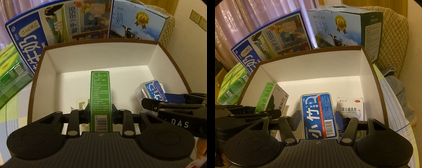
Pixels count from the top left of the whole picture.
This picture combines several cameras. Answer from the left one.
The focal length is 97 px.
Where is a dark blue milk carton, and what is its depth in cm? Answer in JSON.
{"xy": [32, 42], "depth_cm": 18.7}
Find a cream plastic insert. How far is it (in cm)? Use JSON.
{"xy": [80, 103], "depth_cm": 23.3}
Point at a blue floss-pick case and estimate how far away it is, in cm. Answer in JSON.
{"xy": [154, 89], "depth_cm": 15.9}
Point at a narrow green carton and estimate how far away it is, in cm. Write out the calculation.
Position in the image: (100, 90)
Edges: (89, 101), (111, 101)
Apparent size = 111 - 89 = 22 px
Actual size ≈ 2.8 cm
Distance = focal length × actual size / apparent size = 97 × 2.8 / 22 = 12.3 cm
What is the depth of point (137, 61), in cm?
31.8
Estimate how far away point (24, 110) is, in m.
0.224
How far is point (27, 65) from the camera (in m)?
0.230
